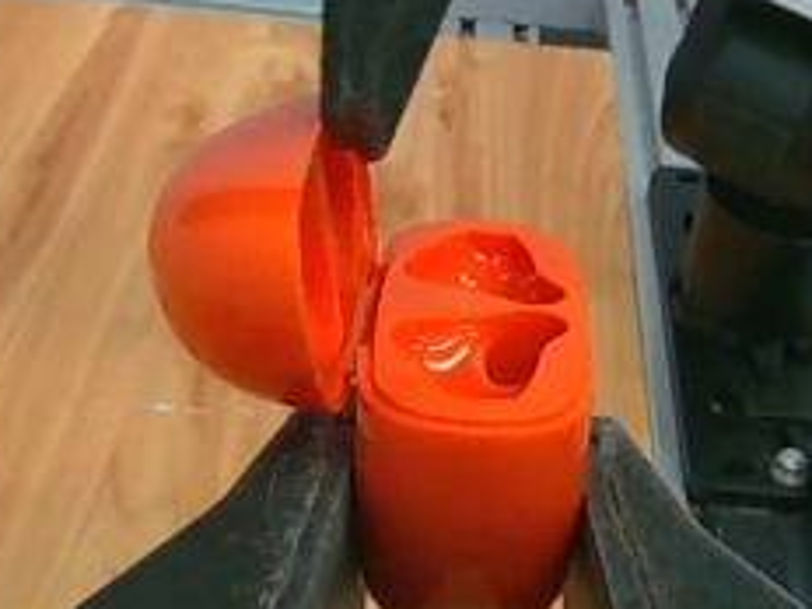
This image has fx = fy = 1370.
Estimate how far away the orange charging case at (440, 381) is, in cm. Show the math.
True size ~ 4.7 cm
Endpoints: (245, 121), (569, 552)
Apparent size = sqrt((569 - 245)**2 + (552 - 121)**2) = 539 px
Distance from the camera = focal length * true size / apparent size = 1370 * 4.7 / 539 = 11.9 cm
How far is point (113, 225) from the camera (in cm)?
56.8
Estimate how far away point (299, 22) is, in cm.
72.0
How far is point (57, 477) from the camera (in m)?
0.458
